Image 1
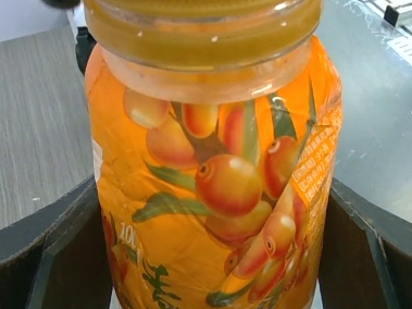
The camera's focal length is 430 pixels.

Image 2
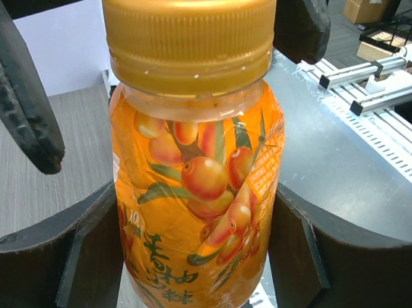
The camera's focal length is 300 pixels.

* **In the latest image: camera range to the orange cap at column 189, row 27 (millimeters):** 57
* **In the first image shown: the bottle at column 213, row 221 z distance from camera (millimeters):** 84
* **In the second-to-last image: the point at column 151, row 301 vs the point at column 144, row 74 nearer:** point at column 144, row 74
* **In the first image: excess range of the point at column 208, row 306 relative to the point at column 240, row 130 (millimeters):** 20
